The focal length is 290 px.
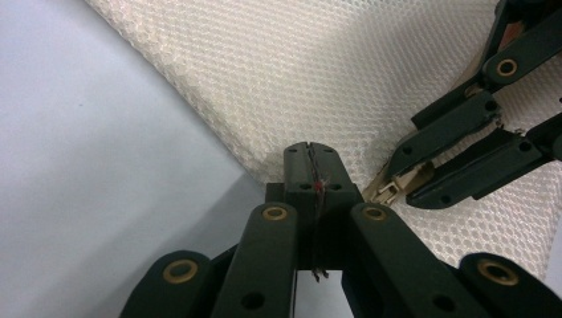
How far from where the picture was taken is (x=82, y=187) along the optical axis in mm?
95

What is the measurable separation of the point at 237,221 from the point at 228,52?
0.234ft

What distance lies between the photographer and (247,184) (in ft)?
0.357

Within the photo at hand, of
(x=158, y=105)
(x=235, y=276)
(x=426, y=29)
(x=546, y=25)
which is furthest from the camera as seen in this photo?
(x=426, y=29)

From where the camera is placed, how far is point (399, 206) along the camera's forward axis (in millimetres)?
114

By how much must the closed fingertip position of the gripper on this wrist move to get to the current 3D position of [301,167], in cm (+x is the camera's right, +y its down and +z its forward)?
(-0.4, 0.1, -2.7)

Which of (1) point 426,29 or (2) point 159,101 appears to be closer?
(2) point 159,101

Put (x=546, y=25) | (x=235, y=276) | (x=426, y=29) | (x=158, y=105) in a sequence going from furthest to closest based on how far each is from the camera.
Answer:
(x=426, y=29) > (x=158, y=105) > (x=546, y=25) > (x=235, y=276)

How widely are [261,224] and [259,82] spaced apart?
74 mm

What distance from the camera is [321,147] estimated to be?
3.76 inches

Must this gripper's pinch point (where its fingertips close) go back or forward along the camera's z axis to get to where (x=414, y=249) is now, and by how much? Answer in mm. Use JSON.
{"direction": "back", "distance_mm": 54}

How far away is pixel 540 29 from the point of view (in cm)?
8.2

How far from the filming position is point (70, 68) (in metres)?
0.108

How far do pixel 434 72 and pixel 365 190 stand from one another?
84mm

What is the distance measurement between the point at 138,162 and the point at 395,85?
0.119 m

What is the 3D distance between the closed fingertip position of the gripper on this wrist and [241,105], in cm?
3.5

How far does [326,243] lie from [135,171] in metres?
0.070

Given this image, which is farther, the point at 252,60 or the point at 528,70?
the point at 252,60

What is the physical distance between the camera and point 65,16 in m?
0.115

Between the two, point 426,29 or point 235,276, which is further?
point 426,29

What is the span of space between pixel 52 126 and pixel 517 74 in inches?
5.98

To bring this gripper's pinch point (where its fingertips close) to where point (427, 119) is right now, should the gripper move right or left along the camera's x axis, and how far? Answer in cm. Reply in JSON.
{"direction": "right", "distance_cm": 4.2}

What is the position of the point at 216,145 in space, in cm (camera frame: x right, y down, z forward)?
(-2.5, -0.6, 11.1)

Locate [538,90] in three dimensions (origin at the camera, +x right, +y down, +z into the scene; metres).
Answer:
(0.138, -0.037, 0.153)

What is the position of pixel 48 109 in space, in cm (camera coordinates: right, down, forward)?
(-8.3, -1.8, 10.1)

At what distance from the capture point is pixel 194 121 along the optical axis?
0.112 m

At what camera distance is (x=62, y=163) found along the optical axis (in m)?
0.096
